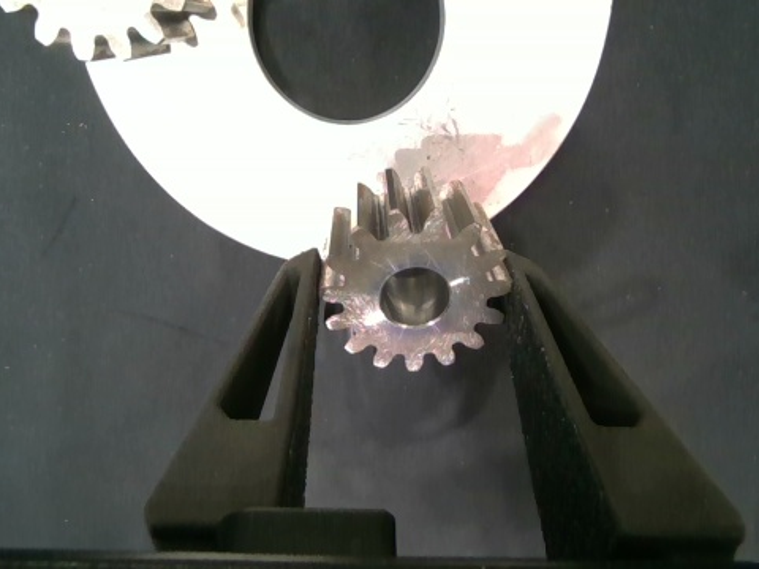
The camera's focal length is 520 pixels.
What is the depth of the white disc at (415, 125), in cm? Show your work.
Actual size: about 12.9 cm
Edges: (127, 143), (577, 115)
Size in pixels = sqrt((577 - 127)^2 + (143 - 115)^2) = 451 px
Distance from the camera = focal length * actual size / size in pixels = 520 * 12.9 / 451 = 14.9 cm
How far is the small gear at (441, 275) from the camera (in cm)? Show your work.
Actual size: about 3.9 cm
Edges: (327, 256), (508, 287)
Size in pixels = sqrt((508 - 327)^2 + (287 - 256)^2) = 184 px
Distance from the camera = focal length * actual size / size in pixels = 520 * 3.9 / 184 = 11.0 cm
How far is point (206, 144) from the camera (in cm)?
14.6
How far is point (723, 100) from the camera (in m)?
0.153
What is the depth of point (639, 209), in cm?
16.7
